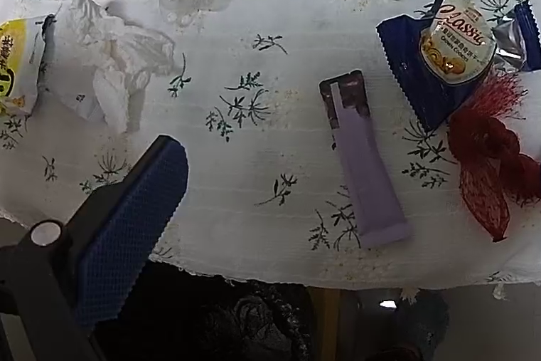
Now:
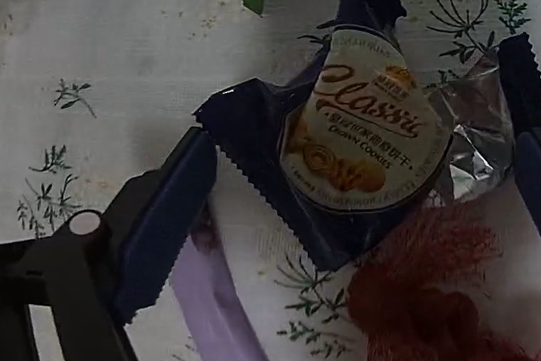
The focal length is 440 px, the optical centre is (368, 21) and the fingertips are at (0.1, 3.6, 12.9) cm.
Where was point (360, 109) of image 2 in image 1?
[456, 26]
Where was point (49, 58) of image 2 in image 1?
[246, 23]
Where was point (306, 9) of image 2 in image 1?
[415, 0]
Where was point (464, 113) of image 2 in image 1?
[499, 43]
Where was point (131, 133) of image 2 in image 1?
[314, 60]
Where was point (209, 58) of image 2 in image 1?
[364, 21]
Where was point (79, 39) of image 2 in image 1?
[273, 12]
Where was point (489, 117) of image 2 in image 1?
[513, 45]
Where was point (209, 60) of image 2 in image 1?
[364, 22]
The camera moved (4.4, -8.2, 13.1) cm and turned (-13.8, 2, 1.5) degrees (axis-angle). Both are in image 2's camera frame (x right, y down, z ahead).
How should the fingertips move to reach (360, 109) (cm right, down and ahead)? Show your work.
In image 1: (456, 26)
Lens distortion: small
Corrected for the turn = (456, 26) rotated by (13.8, -2, -1.5) degrees = (441, -84)
Parallax in y = -84 - 109 = -193 px
Pixels from centre = -84 - 21 = -105 px
Depth = (focal length · move down - pixels from centre · move ahead) / parallax = (440 · (-8.2) - (-105) · 13.1) / (-193) = (-3608 - (-1375.5)) / (-193) = -2232.5 / (-193) = 11.6 cm
Right of the camera = (x - centre x) · depth / focal length = (360 - 368) · 11.6 / 440 = -0.2 cm
Down from the camera = (y - centre y) · depth / focal length = (109 - 21) · 11.6 / 440 = 2.3 cm
Offset = (right, down, depth) - fingertips = (-0.2, 2.3, 11.6) - (0.1, 3.6, 12.9) = (-0.3, -1.3, -1.3) cm
Would the fingertips close on that exact spot? maybe
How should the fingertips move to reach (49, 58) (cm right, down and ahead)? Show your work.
In image 1: (246, 23)
Lens distortion: too large to triangulate
Depth ≈ 15.2 cm
Right of the camera ≈ -13.7 cm
Down from the camera ≈ 1.6 cm
Offset = (right, down, depth) - fingertips = (-13.7, 1.6, 15.2) - (0.1, 3.6, 12.9) = (-13.8, -2.0, 2.3) cm
Would the fingertips close on that exact spot? no
